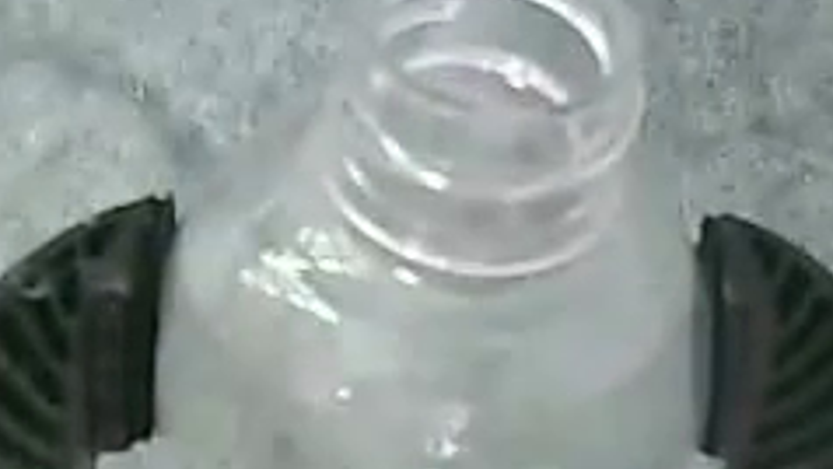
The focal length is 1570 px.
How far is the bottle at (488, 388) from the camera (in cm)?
12.9
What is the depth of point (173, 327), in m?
0.127
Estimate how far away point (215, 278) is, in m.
0.129
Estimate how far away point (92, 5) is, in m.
0.224
